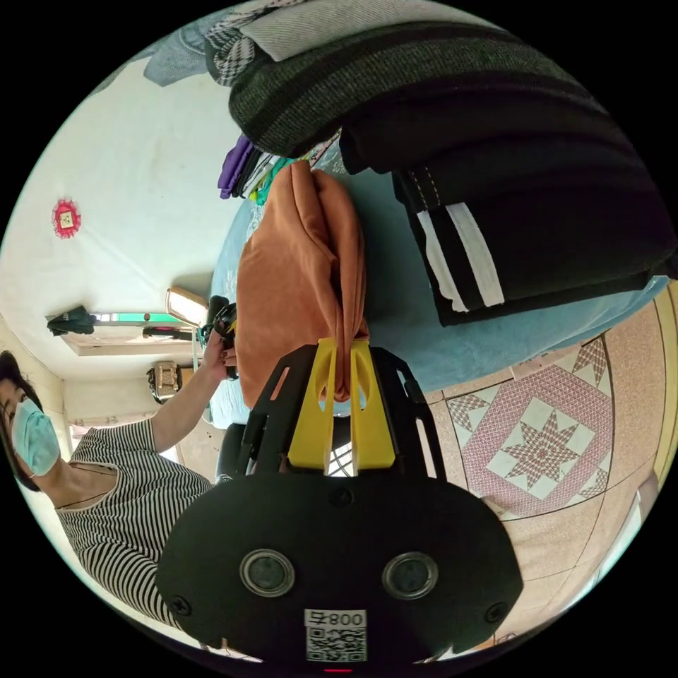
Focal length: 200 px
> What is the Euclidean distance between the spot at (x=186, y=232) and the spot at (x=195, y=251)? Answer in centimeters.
roughly 16.0 cm
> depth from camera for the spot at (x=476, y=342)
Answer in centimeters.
roughly 16.7 cm
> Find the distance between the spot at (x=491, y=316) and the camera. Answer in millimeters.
roughly 131 mm
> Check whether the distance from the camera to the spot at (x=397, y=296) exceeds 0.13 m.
yes
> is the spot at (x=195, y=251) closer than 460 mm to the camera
no
